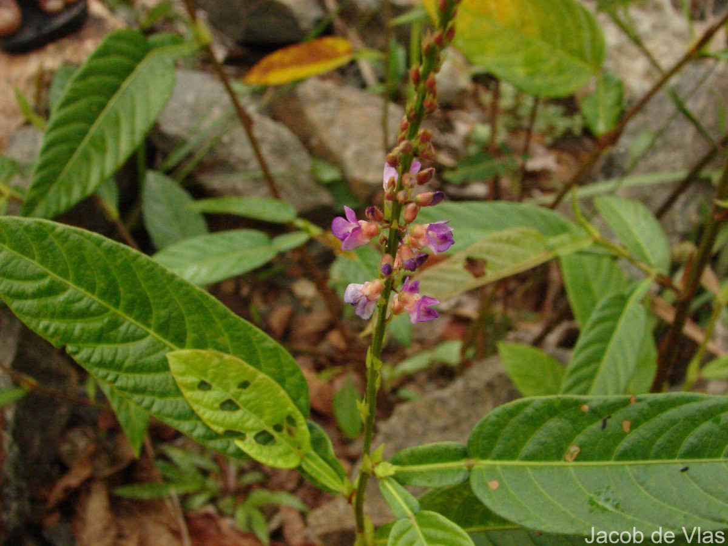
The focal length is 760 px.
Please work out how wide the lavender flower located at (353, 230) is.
0.9 centimetres
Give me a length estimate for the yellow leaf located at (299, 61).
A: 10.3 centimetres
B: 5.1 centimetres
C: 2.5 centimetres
B
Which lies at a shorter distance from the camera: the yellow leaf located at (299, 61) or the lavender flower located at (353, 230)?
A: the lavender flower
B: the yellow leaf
A
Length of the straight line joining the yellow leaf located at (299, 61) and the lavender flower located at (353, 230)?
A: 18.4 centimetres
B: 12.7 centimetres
A
